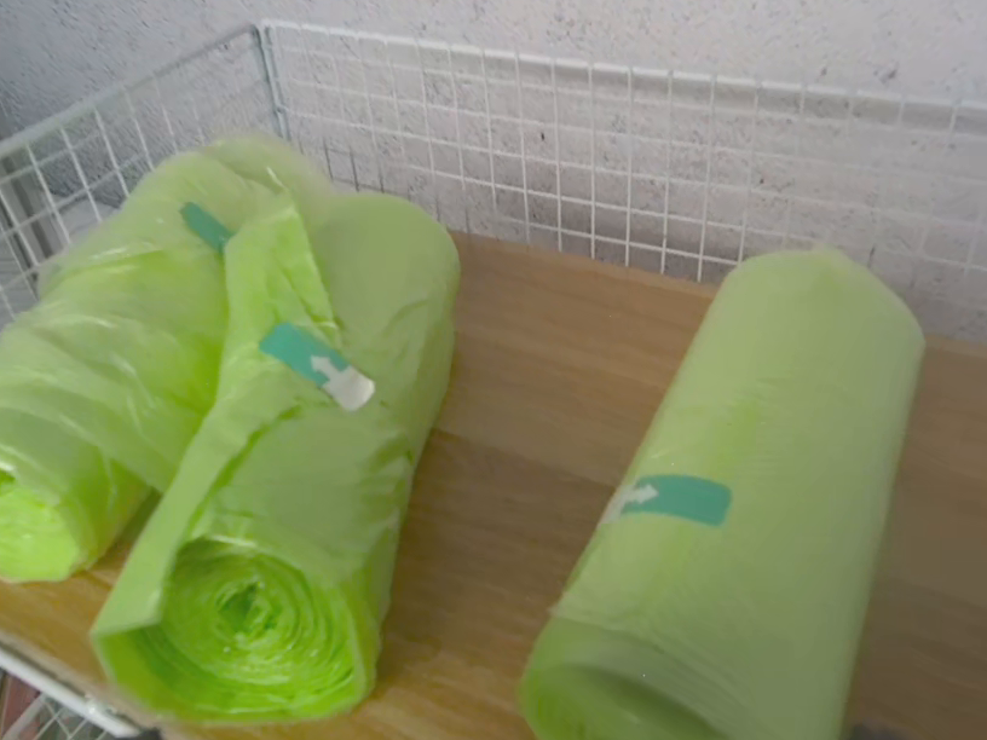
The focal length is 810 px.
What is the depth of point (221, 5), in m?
0.522
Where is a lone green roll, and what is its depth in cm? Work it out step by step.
Location: (731, 562)
Edge pixels: (601, 520), (873, 578)
Apparent size = √((873 - 601)² + (578 - 520)²) = 278 px
Physical size ≈ 5.3 cm
Distance from the camera = focal length · physical size / apparent size = 810 · 5.3 / 278 = 15.4 cm
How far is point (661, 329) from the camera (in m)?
0.260
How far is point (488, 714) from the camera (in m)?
0.166
